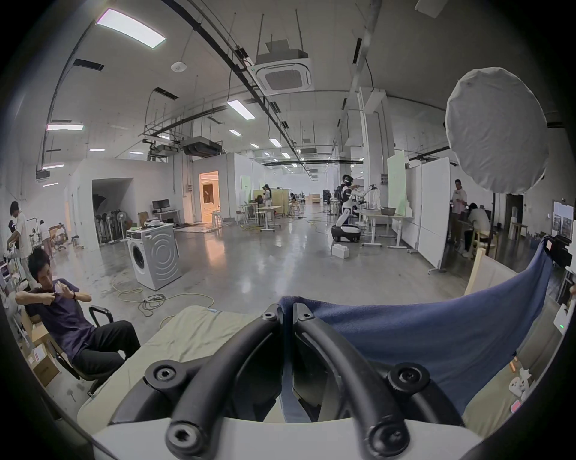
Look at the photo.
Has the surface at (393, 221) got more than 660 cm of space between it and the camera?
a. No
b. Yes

a. No

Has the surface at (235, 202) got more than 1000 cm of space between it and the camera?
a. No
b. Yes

a. No

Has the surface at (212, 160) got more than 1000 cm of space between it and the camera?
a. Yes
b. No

b. No

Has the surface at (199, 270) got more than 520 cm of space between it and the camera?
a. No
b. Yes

a. No

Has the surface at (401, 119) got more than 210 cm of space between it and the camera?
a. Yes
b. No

a. Yes

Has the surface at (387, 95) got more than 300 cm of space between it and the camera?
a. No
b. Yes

b. Yes

